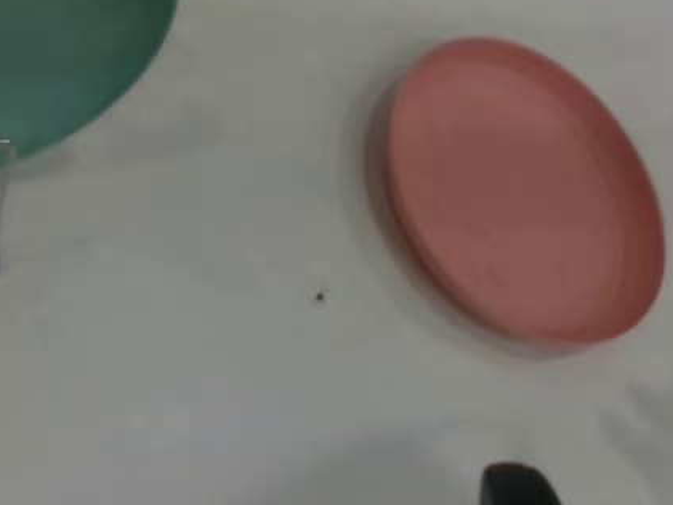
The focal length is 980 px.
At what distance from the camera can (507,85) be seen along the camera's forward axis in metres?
0.44

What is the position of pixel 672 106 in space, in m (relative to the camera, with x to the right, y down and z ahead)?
(0.167, -0.072, 0.503)

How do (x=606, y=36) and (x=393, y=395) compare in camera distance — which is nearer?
(x=393, y=395)

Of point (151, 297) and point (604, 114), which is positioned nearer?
point (151, 297)

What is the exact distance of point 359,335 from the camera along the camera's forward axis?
34.5 cm

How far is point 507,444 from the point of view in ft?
1.18

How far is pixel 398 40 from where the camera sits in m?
0.42

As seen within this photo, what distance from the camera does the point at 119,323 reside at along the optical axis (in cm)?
30.7

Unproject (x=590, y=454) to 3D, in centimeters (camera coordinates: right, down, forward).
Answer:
(9.9, 7.9, 38.2)

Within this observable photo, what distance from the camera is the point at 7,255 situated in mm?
301

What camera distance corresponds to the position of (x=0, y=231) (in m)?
0.30

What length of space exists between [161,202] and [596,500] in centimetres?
19.9

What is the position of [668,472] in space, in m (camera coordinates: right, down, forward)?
(0.135, 0.090, 0.400)

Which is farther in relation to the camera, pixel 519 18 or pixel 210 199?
pixel 519 18

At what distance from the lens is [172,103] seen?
1.151 feet

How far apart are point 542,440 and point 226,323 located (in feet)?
0.44

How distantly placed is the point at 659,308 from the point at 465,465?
14.5 centimetres

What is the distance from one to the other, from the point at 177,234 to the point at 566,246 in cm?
17.7

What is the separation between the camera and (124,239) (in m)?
0.32

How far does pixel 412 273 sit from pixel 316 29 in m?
0.11

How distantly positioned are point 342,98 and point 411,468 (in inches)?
5.80
